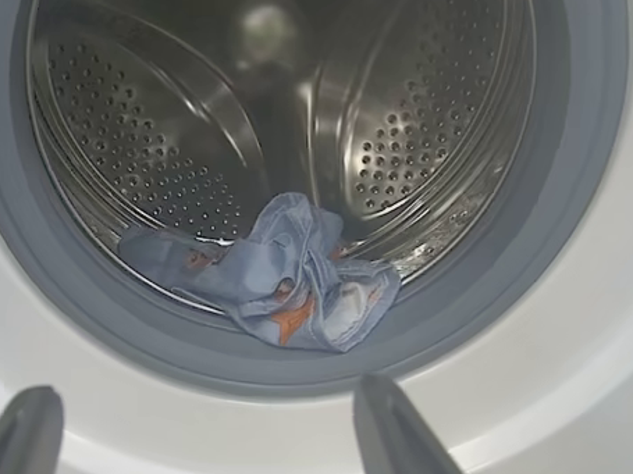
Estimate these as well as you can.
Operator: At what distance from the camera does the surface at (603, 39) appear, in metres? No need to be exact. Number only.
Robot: 0.36
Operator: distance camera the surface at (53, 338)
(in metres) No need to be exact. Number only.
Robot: 0.39
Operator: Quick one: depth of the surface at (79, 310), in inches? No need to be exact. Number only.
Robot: 15
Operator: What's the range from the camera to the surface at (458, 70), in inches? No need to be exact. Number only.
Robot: 29
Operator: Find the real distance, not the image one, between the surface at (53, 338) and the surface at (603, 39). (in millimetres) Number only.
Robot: 334
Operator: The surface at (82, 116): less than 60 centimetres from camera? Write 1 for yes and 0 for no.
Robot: 0
